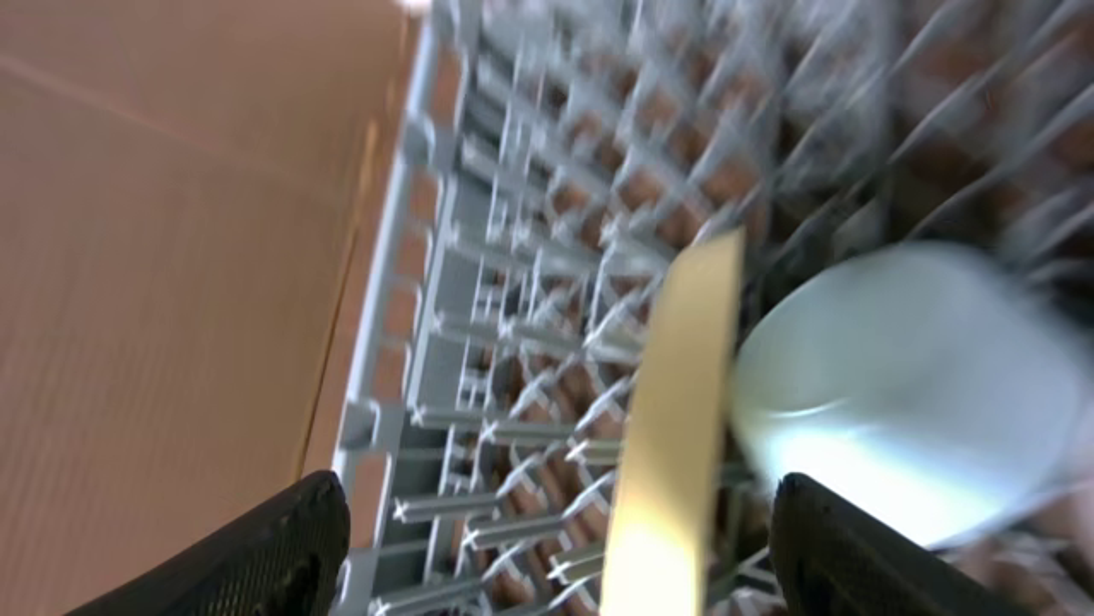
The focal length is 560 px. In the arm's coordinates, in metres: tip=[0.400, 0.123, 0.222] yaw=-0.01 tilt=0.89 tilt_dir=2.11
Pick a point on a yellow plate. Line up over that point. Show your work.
Yellow plate: at (674, 426)
Where the gripper would land: (669, 492)
Offset right in the picture ≈ 0.001 m
Offset up in the picture ≈ 0.016 m
Picture right, in the arm's axes = (cos(yaw), sin(yaw)) = (cos(-0.01), sin(-0.01)) = (1.000, -0.010)
Picture up, in the arm's axes = (-sin(yaw), cos(yaw)) = (0.010, 1.000)
Move = offset right · picture right + offset up · picture up = 0.001 · (1.000, -0.010) + 0.016 · (0.010, 1.000) = (0.001, 0.016) m
Goal = tip + move = (0.400, 0.123) + (0.001, 0.016) = (0.401, 0.139) m
Distance to move = √(0.001² + 0.016²) = 0.016 m
Lined up before the move (within 0.02 m)? 0.016 < 0.02, so yes
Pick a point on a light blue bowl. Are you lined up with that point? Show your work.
Light blue bowl: at (905, 394)
Where the gripper would land: (669, 492)
Offset right in the picture ≈ 0.054 m
Offset up in the picture ≈ 0.028 m
Picture right, in the arm's axes = (cos(yaw), sin(yaw)) = (cos(-0.01), sin(-0.01)) = (1.000, -0.010)
Picture up, in the arm's axes = (-sin(yaw), cos(yaw)) = (0.010, 1.000)
Move = offset right · picture right + offset up · picture up = 0.054 · (1.000, -0.010) + 0.028 · (0.010, 1.000) = (0.054, 0.027) m
Goal = tip + move = (0.400, 0.123) + (0.054, 0.027) = (0.454, 0.150) m
Distance to move = √(0.054² + 0.027²) = 0.060 m
Lined up (within 0.02 m)? 0.060 ≥ 0.02, so no
